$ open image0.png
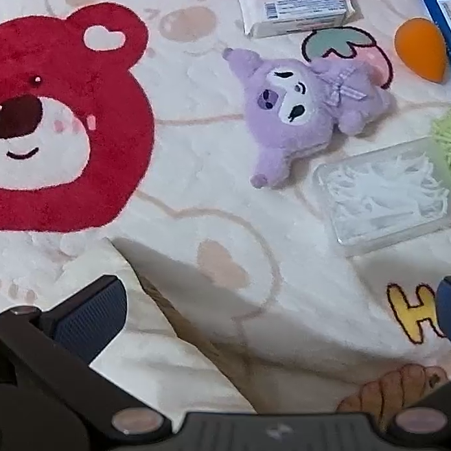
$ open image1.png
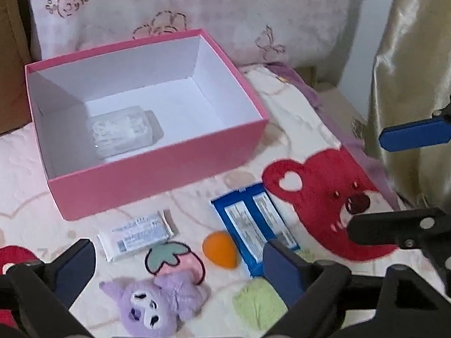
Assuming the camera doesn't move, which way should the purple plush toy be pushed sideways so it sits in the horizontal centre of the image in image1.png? right
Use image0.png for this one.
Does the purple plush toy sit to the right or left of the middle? right
